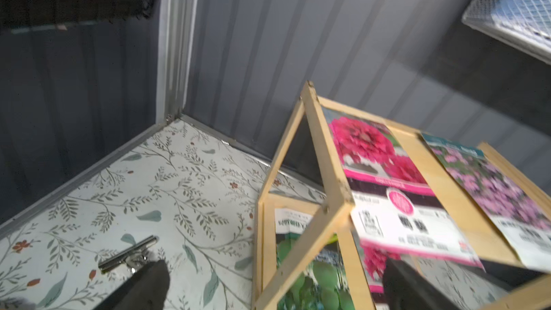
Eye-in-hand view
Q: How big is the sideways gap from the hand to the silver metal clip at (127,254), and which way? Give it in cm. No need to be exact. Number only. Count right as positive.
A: -18
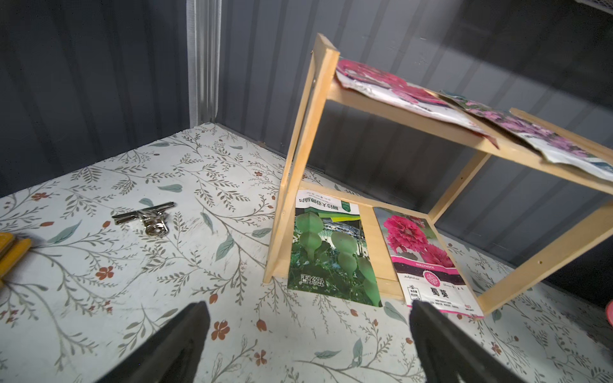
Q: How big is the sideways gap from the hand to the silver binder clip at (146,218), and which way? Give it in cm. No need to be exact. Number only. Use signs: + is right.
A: -20
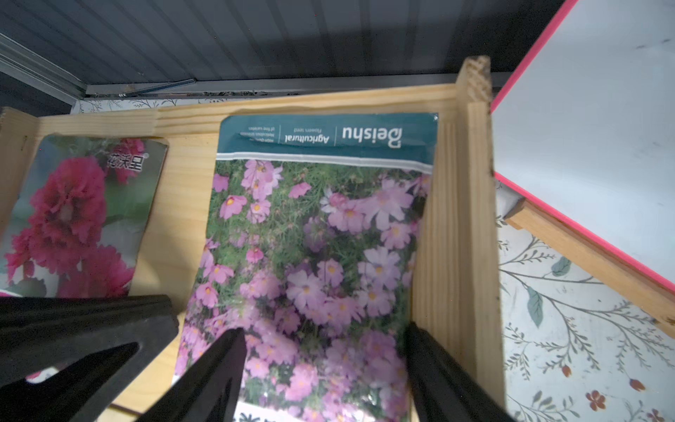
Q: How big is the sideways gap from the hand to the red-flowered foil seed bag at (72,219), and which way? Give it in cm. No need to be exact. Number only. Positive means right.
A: -17
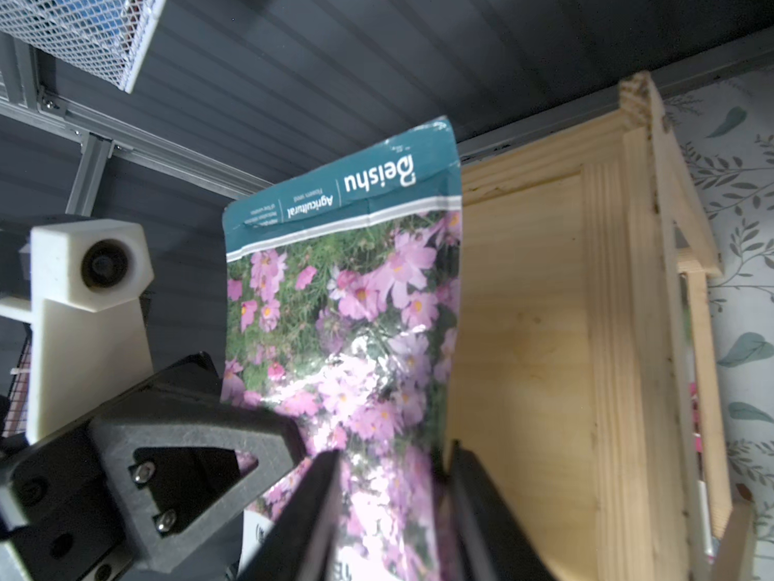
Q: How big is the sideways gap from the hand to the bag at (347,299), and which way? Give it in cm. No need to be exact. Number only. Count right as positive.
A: -2
